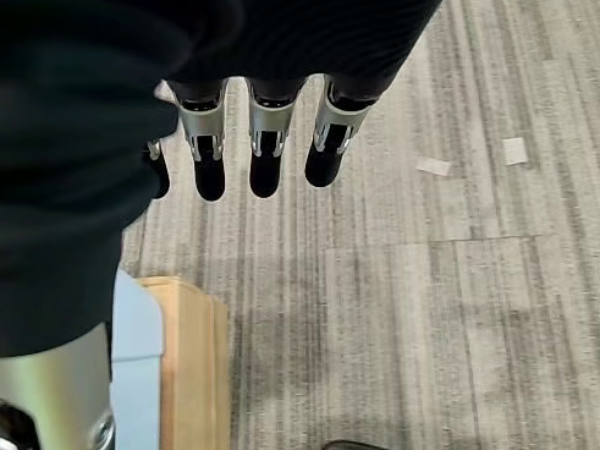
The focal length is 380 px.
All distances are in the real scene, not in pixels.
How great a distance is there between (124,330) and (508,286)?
0.512m

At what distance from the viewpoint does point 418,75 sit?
2.321 ft

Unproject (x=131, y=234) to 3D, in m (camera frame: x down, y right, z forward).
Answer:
(0.015, -0.282, 0.617)

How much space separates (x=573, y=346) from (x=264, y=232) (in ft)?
1.446

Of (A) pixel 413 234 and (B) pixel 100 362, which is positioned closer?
(B) pixel 100 362

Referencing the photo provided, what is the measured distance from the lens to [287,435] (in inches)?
20.06

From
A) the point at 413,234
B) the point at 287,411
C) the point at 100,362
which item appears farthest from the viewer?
the point at 413,234

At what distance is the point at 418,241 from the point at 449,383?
0.654 feet

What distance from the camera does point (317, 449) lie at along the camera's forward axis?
19.83 inches

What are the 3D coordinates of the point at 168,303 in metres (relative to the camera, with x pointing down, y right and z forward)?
(0.076, -0.127, 0.354)

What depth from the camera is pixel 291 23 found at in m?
0.077

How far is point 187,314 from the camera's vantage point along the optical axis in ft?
1.259

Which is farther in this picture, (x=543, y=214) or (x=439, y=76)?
(x=439, y=76)

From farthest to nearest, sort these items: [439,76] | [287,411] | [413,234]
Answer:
1. [439,76]
2. [413,234]
3. [287,411]

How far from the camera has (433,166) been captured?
0.642 metres

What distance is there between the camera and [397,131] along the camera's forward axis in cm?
66.9

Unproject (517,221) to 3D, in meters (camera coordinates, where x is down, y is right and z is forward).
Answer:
(-0.002, 0.309, 0.607)

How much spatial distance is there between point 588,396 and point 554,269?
0.544ft

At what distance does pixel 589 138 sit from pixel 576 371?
341mm

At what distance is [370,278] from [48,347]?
1.800 feet

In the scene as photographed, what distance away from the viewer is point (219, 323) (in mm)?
519

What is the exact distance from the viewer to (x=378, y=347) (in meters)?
0.548

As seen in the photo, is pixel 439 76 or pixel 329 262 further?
pixel 439 76
